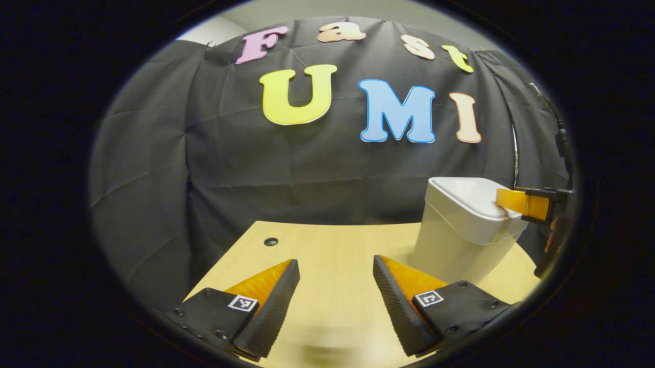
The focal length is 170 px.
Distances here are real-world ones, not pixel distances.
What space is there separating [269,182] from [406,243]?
1.957 ft

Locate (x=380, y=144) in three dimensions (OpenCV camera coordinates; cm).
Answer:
(19.3, -18.8, 58.1)

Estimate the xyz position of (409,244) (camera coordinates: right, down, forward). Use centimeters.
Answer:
(27.8, 22.2, 49.4)

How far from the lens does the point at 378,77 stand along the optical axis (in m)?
0.482

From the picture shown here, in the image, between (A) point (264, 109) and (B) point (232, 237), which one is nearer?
(A) point (264, 109)

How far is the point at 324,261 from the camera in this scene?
44.5 centimetres

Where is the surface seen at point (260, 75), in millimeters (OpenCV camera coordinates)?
(-295, -547, 492)

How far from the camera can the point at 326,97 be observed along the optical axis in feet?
1.693

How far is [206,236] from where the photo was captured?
772 mm

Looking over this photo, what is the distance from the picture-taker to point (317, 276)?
38.2cm

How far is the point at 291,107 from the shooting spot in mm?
530

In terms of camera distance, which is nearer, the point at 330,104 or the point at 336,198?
the point at 330,104

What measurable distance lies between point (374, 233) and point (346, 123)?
1.572 feet

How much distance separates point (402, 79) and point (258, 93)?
23.95 inches

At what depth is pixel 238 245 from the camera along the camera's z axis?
505 millimetres

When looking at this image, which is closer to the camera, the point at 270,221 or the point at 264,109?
the point at 264,109

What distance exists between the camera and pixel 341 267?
1.364 feet

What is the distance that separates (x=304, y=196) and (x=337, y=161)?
20.3cm

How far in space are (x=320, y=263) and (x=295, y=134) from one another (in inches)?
20.01

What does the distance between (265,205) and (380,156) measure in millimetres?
542

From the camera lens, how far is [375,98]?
51.4 centimetres
